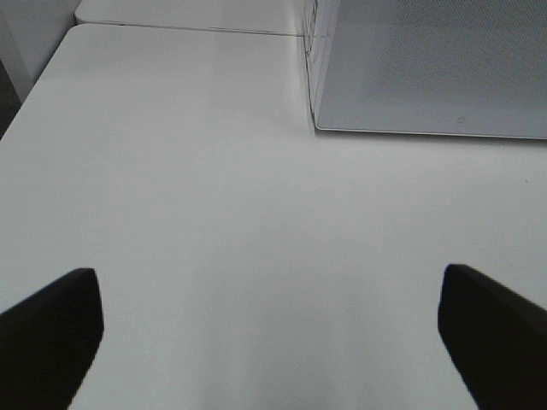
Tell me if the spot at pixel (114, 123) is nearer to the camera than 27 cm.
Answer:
no
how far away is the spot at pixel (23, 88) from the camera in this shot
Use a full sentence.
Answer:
The photo places the spot at pixel (23, 88) at a depth of 58.2 cm.
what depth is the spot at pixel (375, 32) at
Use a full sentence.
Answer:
From the lens, the spot at pixel (375, 32) is about 40.3 cm away.
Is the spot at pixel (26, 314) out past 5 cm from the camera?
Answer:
yes
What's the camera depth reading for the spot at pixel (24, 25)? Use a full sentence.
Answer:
The camera is separated from the spot at pixel (24, 25) by 54.7 cm.
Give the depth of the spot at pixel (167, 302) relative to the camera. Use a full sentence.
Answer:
From the lens, the spot at pixel (167, 302) is about 35.8 cm away.
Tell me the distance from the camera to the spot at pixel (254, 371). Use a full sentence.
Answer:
From the lens, the spot at pixel (254, 371) is about 32.6 cm away.
